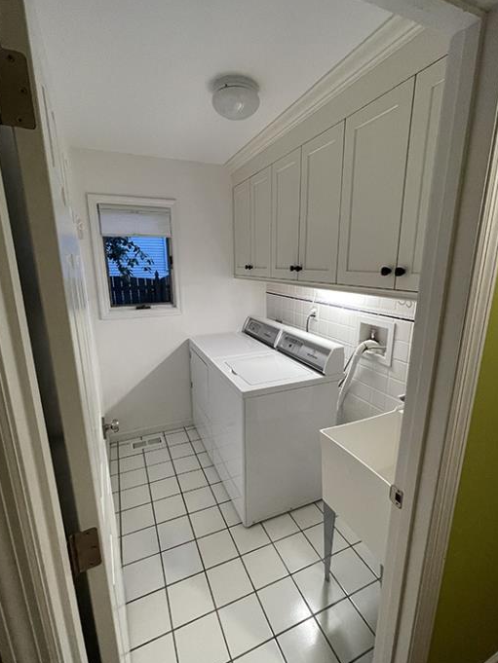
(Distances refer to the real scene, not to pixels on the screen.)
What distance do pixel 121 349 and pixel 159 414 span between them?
0.73 m

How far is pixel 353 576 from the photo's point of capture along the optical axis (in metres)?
1.57

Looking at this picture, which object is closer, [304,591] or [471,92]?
[471,92]

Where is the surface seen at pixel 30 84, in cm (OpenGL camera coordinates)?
(-31, 35, -44)

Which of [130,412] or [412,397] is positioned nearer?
[412,397]

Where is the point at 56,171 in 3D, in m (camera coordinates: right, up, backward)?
(-0.41, 0.34, -0.66)

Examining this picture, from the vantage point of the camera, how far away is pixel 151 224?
2.60 meters

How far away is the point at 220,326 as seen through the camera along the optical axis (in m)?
2.97

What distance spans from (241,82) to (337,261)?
94 centimetres

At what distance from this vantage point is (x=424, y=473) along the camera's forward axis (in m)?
0.78

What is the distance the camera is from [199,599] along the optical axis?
4.84 ft

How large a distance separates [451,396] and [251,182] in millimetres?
2093

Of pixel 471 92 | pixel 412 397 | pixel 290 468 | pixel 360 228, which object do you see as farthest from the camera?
pixel 290 468

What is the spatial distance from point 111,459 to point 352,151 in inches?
108

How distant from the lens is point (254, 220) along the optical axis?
230 cm

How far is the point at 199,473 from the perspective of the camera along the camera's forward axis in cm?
236

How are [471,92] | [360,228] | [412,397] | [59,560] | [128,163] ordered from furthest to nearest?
[128,163] → [360,228] → [412,397] → [471,92] → [59,560]

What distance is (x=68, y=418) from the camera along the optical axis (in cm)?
54

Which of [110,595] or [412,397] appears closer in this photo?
[110,595]

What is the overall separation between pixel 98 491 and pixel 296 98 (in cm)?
190

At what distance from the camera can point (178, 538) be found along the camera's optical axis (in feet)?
5.93

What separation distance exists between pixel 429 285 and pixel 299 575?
1.65 m

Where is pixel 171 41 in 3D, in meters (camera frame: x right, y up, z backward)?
(-0.30, 1.11, -1.20)
